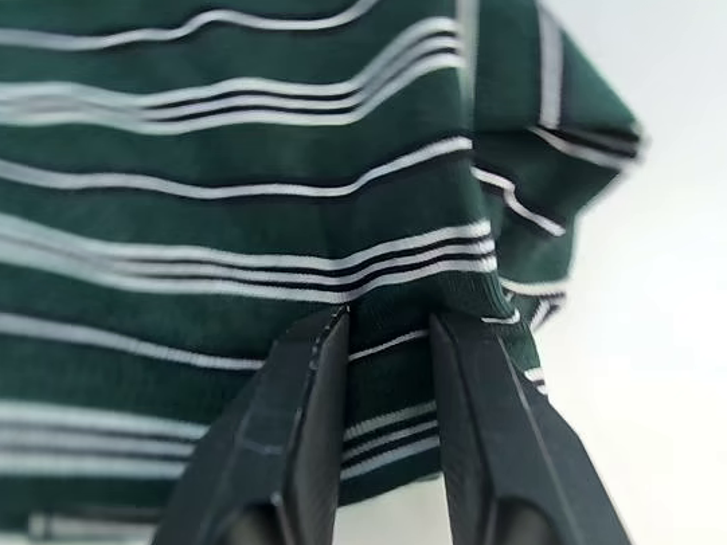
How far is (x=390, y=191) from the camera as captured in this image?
0.095 m

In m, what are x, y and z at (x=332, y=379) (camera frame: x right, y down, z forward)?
(-0.006, 0.020, 0.073)

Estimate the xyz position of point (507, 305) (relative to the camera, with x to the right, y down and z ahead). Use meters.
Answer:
(0.031, 0.007, 0.087)

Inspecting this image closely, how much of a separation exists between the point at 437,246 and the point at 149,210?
0.070m

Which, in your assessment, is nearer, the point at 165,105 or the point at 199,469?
the point at 199,469

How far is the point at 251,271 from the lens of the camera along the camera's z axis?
0.102 m

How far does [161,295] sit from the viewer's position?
0.321 ft

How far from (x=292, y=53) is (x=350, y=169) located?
0.035 meters

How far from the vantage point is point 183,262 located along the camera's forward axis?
100mm

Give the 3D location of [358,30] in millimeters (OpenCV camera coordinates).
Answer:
(-1, -57, 102)

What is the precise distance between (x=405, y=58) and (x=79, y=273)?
88 millimetres

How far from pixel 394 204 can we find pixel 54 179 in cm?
8.5

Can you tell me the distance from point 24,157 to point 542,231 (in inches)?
5.12

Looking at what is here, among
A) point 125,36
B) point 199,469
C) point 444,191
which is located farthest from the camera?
point 125,36

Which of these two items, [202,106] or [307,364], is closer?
[307,364]

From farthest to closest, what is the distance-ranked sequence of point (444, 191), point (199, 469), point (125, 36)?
point (125, 36)
point (444, 191)
point (199, 469)

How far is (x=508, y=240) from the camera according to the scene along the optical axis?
9.8cm

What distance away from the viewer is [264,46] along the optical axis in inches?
4.40

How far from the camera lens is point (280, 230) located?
104 millimetres

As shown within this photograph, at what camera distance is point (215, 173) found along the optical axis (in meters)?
0.107

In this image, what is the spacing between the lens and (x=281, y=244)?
103 millimetres
